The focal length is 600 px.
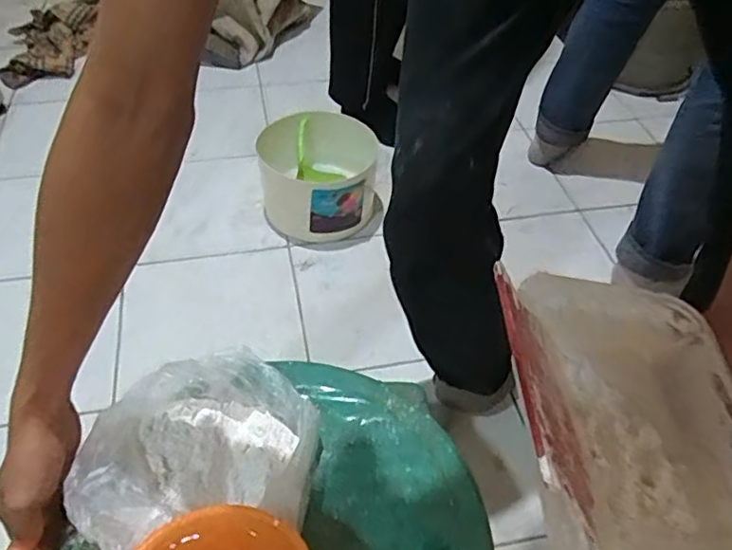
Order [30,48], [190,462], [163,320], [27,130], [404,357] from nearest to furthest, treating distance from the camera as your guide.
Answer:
1. [190,462]
2. [404,357]
3. [163,320]
4. [27,130]
5. [30,48]

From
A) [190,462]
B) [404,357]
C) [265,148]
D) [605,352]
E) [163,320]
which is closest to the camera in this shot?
[605,352]

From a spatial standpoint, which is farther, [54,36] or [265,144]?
[54,36]

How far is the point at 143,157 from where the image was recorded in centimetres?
39.5

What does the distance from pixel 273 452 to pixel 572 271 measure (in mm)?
802

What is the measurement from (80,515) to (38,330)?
14.1 cm

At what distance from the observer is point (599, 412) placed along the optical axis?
0.32m

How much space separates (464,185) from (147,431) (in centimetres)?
36.6

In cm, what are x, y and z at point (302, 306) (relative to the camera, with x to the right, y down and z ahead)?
(-11.1, 5.6, 105.8)

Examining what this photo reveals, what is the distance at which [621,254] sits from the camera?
1077 millimetres

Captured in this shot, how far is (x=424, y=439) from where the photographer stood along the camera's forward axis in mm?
587

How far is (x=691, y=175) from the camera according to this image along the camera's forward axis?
2.931 feet

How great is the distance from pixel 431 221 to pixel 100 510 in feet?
1.17

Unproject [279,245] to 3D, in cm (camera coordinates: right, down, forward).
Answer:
(-16.4, -5.6, 113.7)

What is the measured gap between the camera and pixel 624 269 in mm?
1061

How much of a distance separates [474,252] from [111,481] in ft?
1.26

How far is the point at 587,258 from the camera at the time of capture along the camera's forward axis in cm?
117.8

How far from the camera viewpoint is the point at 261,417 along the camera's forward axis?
0.59 m

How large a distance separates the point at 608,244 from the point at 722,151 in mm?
333

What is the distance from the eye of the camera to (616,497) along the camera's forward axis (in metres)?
0.29

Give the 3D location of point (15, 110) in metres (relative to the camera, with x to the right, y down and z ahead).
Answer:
(-0.819, -0.384, 1.409)

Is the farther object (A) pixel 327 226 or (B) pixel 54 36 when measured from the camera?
(B) pixel 54 36

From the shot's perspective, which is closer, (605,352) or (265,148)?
(605,352)
